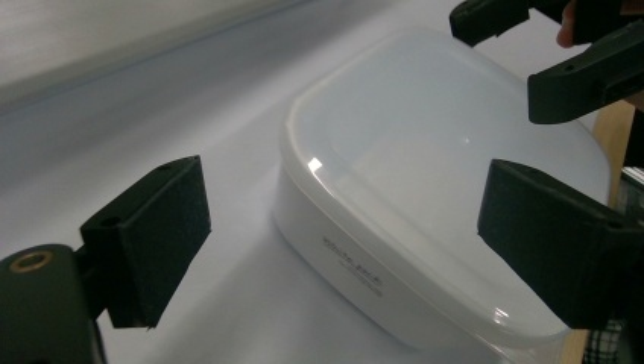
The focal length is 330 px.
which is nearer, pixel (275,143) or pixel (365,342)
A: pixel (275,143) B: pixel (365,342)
B
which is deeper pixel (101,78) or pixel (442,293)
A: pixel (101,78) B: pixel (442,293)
A
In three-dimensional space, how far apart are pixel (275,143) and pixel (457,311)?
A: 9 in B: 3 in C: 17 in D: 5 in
D
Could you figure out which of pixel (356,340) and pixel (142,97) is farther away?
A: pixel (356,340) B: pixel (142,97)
B
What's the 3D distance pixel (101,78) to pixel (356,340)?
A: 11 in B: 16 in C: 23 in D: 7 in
D
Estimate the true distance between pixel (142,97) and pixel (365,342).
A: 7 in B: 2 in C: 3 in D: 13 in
A
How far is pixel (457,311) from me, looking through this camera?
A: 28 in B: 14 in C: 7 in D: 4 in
D
